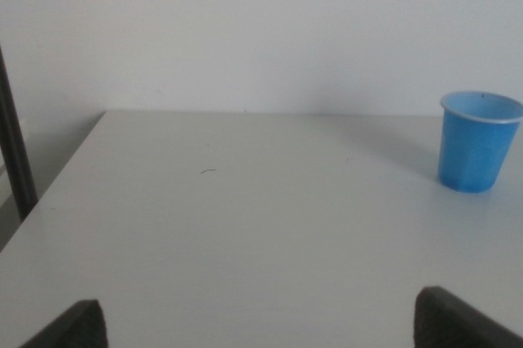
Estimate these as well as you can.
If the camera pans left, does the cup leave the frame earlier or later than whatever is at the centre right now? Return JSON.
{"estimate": "earlier"}
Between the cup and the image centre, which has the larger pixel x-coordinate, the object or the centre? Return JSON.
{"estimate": "the object"}
